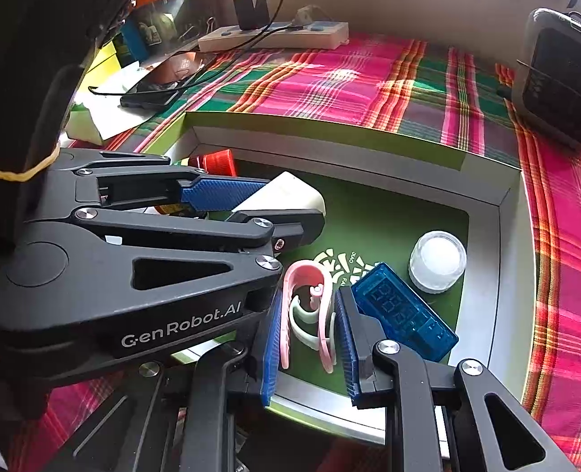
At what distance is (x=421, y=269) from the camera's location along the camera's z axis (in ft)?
0.39

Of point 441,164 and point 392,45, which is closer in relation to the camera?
point 441,164

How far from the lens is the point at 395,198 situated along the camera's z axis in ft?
0.52

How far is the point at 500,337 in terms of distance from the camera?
0.10m

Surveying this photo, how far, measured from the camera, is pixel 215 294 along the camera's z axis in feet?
0.20

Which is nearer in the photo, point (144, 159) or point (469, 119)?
point (144, 159)

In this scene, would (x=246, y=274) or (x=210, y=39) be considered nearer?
(x=246, y=274)

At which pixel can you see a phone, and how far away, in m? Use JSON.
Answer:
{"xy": [151, 97], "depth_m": 0.271}

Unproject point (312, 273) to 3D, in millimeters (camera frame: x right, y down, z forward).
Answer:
(10, 16, 122)

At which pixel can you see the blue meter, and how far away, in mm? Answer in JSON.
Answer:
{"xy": [403, 311], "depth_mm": 109}

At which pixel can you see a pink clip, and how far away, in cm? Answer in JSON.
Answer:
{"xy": [311, 280], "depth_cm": 12.3}

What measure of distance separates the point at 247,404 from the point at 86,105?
339 mm

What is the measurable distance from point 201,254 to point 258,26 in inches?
17.33

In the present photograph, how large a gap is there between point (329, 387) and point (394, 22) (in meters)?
0.51

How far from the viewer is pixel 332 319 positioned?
110 millimetres

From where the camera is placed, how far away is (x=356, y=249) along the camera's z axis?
14.5 cm

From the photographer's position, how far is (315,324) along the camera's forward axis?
4.44 inches

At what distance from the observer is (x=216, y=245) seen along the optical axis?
3.32 inches

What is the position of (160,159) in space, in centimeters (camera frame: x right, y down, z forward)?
(-7.3, -4.1, 13.7)

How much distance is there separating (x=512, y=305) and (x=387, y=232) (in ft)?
0.26
